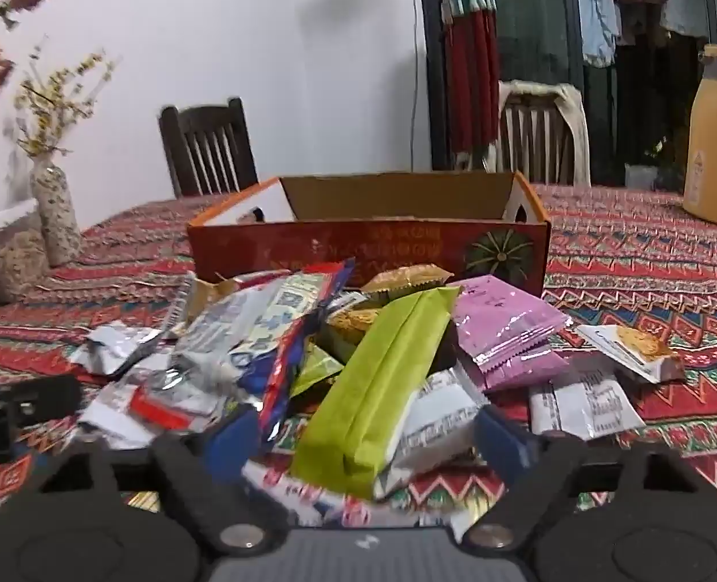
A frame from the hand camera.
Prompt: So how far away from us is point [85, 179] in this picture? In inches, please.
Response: Maybe 28.9 in.

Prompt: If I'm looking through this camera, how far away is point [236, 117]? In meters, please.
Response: About 1.271 m.

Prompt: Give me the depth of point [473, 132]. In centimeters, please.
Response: I'd estimate 153.8 cm.

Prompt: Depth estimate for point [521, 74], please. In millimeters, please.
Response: Around 1839 mm.

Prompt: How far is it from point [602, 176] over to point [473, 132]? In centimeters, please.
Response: Estimated: 226.5 cm.

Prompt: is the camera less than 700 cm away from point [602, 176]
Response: yes

